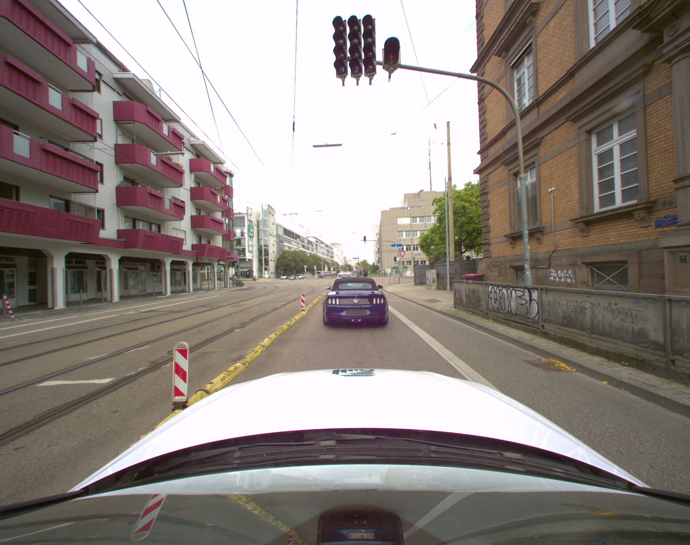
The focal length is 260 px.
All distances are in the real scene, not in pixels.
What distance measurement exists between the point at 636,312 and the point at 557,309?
1.36 meters

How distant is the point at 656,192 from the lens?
5630 millimetres

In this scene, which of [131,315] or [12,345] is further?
[131,315]

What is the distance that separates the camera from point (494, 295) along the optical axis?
703 cm

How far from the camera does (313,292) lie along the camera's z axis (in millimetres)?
20433

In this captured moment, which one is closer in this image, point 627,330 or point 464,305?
point 627,330

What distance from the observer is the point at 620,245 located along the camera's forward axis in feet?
20.8

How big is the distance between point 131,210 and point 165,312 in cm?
1137

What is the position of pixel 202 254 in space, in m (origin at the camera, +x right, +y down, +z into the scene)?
(-14.27, -1.57, 25.03)

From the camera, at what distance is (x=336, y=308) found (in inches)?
262

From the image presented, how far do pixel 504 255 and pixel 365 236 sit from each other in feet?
63.9

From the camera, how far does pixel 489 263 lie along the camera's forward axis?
460 inches

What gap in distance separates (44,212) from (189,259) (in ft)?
44.2

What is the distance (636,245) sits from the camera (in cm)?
595

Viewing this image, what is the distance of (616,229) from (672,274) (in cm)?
186

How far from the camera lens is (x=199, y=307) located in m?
12.7

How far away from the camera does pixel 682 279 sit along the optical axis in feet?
16.0

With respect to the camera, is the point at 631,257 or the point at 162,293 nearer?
the point at 631,257

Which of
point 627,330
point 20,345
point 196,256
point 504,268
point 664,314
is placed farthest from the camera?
point 196,256

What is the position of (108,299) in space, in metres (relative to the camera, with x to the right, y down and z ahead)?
(-15.29, 1.78, 16.33)

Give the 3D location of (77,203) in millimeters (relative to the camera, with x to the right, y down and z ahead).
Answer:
(-15237, -3734, 14454)

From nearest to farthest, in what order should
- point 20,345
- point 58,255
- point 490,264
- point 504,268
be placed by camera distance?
point 20,345 < point 504,268 < point 490,264 < point 58,255

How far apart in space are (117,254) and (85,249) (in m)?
2.03
